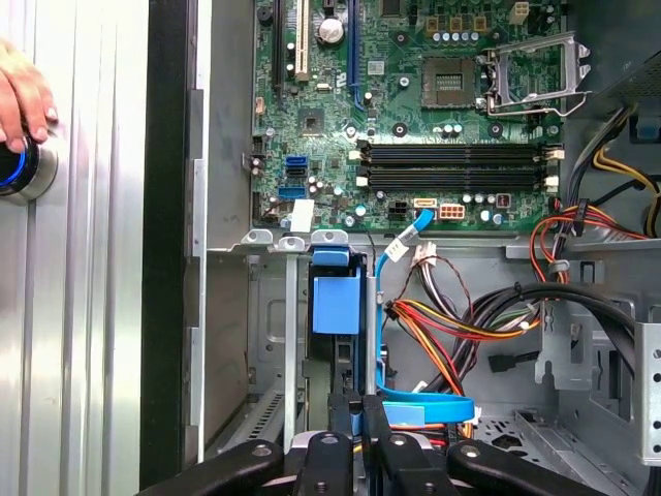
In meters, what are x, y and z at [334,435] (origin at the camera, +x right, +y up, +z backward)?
(0.001, -0.052, -0.117)

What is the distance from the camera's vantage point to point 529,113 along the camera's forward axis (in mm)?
309

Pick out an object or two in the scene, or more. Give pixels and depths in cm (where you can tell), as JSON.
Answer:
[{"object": "disk", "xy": [319, 376], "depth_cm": 19.4}, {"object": "blue flat cable", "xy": [428, 407]}]

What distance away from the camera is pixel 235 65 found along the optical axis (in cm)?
30.6

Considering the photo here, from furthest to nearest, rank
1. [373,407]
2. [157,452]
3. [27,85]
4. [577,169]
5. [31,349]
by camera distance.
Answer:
[31,349], [27,85], [577,169], [157,452], [373,407]

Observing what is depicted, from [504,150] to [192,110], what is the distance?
23.7cm

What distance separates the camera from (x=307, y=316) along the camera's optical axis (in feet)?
0.658

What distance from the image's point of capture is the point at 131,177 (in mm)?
366

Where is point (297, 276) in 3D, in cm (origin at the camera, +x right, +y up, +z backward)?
(-1.6, -1.1, -19.7)

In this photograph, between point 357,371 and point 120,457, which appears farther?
point 120,457

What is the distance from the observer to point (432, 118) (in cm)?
32.7

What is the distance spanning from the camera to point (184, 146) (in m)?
0.182

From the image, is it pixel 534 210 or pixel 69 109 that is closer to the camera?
pixel 534 210

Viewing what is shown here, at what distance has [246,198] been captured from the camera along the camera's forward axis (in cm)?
33.2

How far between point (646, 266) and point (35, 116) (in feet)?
1.509

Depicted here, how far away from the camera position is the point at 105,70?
0.369m

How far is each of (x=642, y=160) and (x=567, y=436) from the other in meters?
0.222

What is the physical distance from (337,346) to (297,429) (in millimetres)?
45
